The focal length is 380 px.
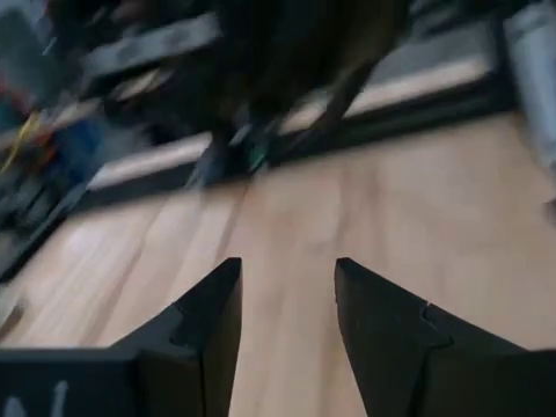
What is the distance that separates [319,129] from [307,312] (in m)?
0.268

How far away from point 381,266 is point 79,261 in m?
0.441

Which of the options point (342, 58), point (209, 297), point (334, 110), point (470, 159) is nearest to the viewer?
point (209, 297)

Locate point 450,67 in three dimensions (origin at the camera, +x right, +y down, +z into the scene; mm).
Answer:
(262, -215, 590)

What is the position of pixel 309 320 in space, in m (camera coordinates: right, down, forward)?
(0.026, 0.094, 0.316)

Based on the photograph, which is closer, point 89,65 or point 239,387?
point 89,65

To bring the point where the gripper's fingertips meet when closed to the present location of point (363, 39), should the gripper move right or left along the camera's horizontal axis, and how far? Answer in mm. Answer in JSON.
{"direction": "right", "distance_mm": 28}

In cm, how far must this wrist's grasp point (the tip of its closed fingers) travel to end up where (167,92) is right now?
9.5

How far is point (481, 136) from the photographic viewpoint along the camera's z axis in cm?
43.0

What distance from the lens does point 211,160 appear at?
575 mm

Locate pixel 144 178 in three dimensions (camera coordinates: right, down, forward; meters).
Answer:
(-0.242, -0.053, 0.663)

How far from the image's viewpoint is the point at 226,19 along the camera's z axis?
0.448ft

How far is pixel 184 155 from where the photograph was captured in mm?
678

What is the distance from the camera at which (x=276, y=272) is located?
374 mm

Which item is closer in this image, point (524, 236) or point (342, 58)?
point (342, 58)

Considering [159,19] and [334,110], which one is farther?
[334,110]

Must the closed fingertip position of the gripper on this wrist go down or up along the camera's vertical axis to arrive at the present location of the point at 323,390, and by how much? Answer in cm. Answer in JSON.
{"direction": "down", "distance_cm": 10.9}

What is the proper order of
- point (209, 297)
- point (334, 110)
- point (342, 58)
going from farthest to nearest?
point (334, 110) → point (342, 58) → point (209, 297)

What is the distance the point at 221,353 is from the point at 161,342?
0.018 meters

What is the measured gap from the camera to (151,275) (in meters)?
0.449

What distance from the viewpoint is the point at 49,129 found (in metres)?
2.093

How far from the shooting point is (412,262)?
0.326 meters

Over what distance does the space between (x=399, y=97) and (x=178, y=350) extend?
539 millimetres

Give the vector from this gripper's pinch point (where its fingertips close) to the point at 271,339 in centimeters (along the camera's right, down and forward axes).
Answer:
(-0.9, 9.0, 20.3)

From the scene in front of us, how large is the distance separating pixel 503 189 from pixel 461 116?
0.142 meters

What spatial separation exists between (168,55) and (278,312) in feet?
0.808

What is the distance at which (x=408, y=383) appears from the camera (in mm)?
67
